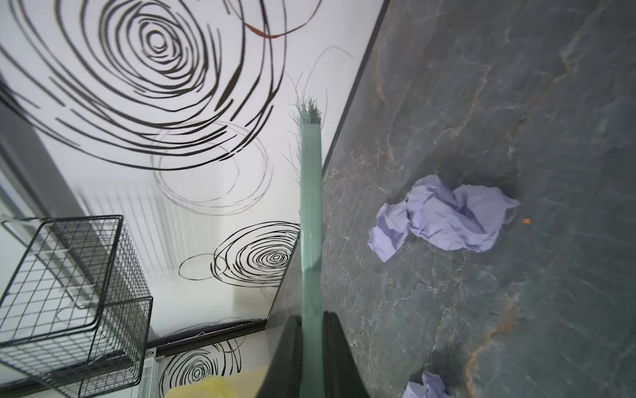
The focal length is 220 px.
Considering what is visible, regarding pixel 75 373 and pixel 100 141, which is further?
pixel 75 373

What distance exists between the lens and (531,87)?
13.9 centimetres

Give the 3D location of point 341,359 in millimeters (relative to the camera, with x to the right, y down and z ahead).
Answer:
(9, 46, 67)

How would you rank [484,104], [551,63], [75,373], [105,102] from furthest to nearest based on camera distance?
[75,373] > [105,102] > [484,104] > [551,63]

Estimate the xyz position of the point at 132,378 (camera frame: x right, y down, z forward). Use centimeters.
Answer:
(-32.1, 30.6, 40.1)

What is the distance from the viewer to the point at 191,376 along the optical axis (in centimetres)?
76.4

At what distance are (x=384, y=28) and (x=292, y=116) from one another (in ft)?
0.530

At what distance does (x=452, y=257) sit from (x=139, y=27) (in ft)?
1.220

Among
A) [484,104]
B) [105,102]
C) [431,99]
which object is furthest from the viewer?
[105,102]

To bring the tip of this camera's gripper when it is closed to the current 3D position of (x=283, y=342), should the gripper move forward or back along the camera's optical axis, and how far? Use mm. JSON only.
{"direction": "back", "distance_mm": 19}

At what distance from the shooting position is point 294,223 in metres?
0.549

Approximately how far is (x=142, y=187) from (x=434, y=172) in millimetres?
422

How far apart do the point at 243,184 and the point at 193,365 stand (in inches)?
29.03

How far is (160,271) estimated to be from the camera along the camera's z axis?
0.534 meters

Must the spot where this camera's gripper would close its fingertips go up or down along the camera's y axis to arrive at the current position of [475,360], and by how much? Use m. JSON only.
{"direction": "down", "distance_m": 0.067}

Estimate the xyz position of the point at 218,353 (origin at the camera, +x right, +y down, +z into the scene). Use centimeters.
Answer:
(-34.3, 53.7, 82.5)

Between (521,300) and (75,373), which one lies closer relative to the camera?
(521,300)

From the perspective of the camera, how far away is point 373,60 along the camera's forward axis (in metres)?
0.271

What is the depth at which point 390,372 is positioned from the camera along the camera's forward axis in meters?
0.255

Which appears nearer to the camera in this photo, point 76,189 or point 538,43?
point 538,43

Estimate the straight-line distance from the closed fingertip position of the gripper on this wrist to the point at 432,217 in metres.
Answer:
0.128

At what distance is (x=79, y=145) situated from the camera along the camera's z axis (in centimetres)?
29.3

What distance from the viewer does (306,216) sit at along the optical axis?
0.320 ft

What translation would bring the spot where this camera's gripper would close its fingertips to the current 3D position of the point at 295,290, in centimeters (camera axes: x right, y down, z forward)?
(-3.4, 15.6, 44.0)

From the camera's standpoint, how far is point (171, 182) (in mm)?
376

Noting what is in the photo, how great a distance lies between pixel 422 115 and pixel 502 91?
64mm

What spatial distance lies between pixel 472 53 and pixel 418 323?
22.4cm
